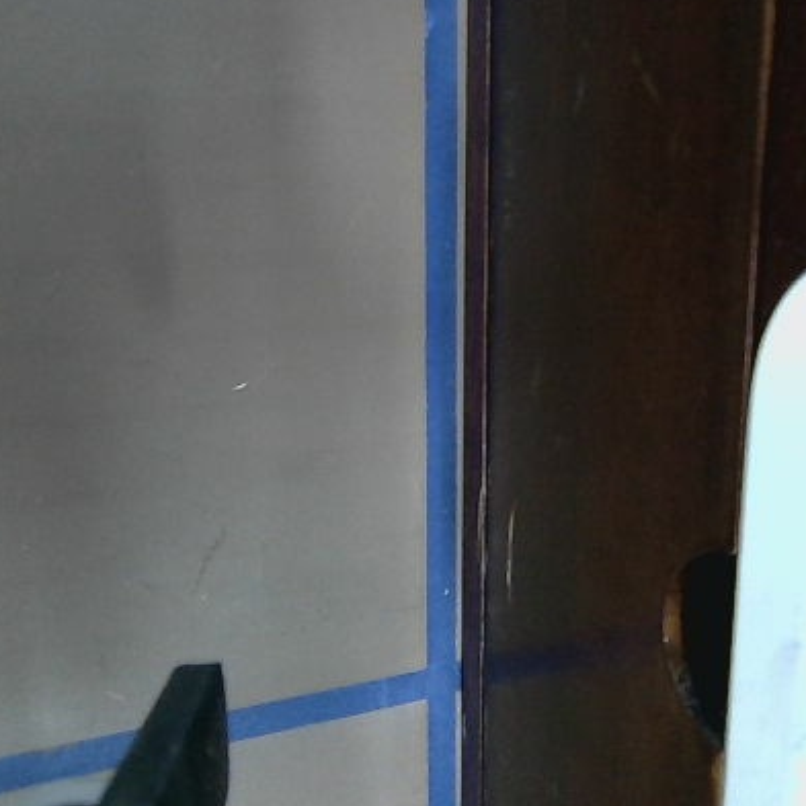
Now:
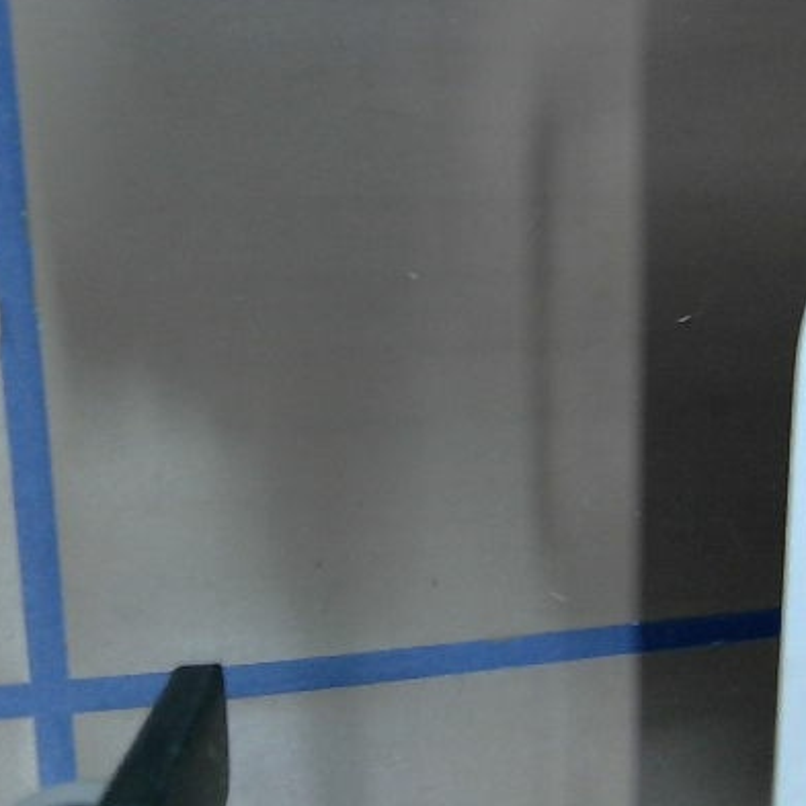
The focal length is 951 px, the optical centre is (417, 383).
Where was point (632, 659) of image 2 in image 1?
hidden
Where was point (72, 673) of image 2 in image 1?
out of view
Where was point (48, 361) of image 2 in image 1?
out of view
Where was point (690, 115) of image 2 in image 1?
[233, 166]
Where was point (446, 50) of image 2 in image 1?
out of view
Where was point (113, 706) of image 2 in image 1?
out of view
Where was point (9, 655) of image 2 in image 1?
out of view
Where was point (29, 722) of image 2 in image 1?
out of view
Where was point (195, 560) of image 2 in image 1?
out of view
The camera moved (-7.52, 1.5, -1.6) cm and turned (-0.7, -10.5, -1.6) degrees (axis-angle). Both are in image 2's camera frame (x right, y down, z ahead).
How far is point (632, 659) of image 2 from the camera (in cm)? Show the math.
In image 1: hidden, so can't triangulate
Depth ≈ 28.9 cm
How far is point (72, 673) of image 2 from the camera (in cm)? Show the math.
In image 1: out of view, so can't triangulate
Depth ≈ 25.2 cm
